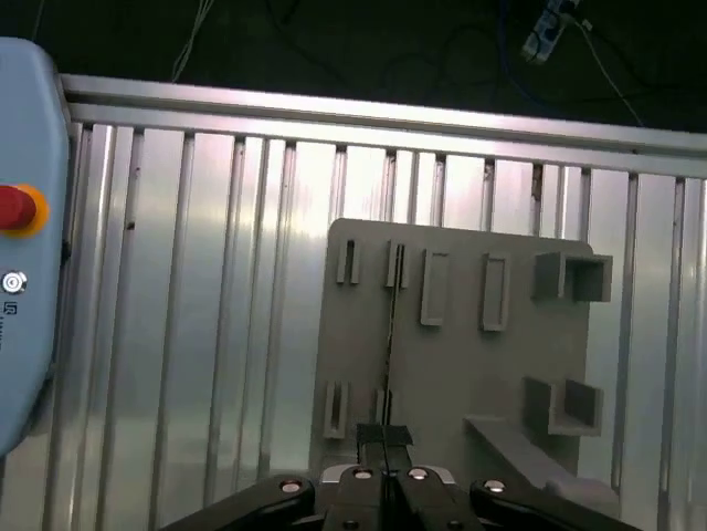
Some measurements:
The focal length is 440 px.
Question: Estimate depth: the grey fixture plate at pixel x=464, y=371. I need it in centimetres. Roughly is fine.
Answer: 33

Question: Give the pixel coordinates of the control pendant.
Answer: x=23, y=220

Question: Find the distance between pixel x=77, y=59 and the camera. I need it in centimetres. Roughly is fine.
Answer: 118

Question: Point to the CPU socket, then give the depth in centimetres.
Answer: Not found.

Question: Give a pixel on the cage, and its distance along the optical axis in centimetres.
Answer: Not in the image.

Question: Who's farther from the camera here, pixel x=368, y=87 or pixel x=563, y=138?
Answer: pixel x=368, y=87

